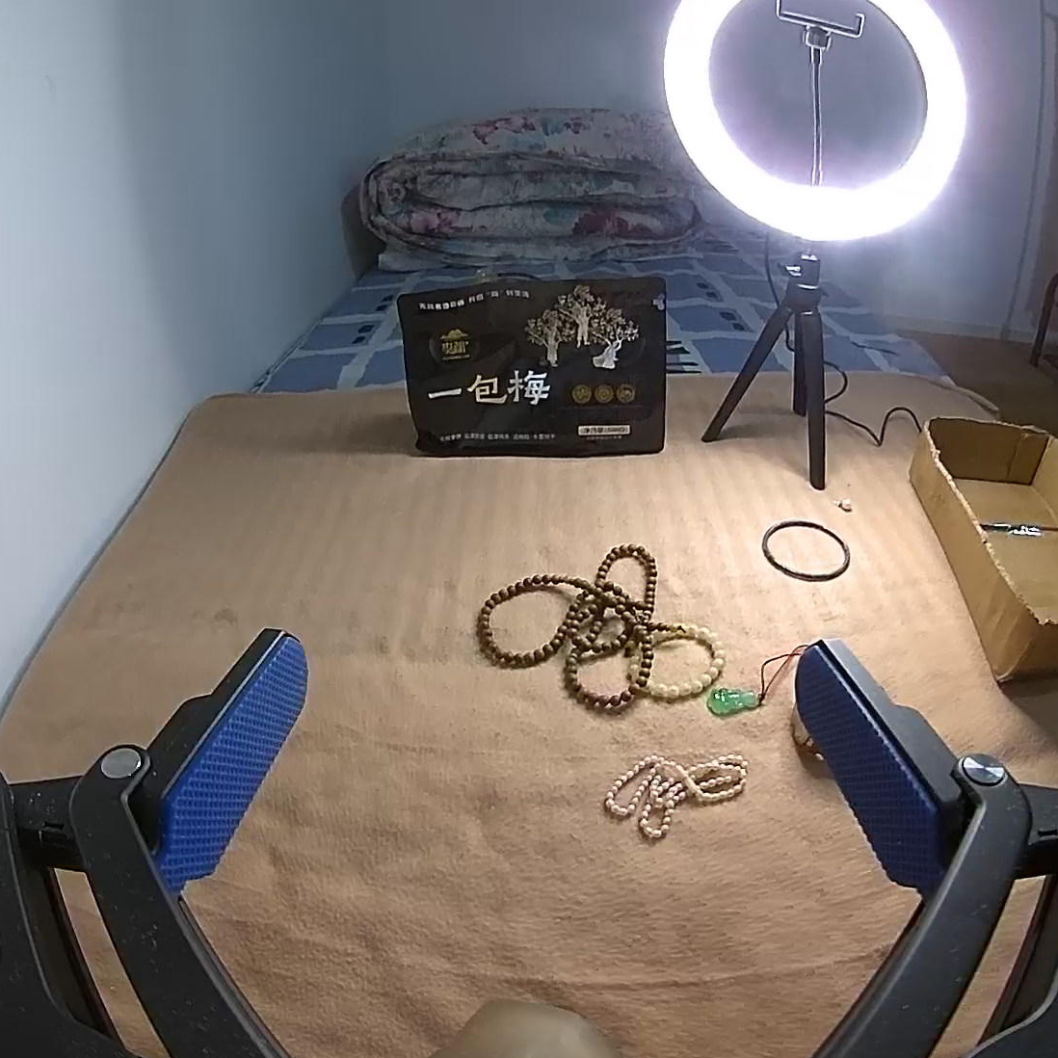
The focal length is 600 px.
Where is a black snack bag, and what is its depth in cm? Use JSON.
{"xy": [513, 364], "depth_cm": 53.4}
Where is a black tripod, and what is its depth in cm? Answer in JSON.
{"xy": [802, 295], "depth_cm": 47.2}
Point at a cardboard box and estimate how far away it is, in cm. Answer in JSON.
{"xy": [967, 477], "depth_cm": 47.9}
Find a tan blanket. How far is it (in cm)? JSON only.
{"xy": [427, 856], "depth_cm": 24.9}
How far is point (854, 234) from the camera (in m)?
0.424
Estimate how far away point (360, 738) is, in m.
0.307
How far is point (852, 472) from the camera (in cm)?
51.6
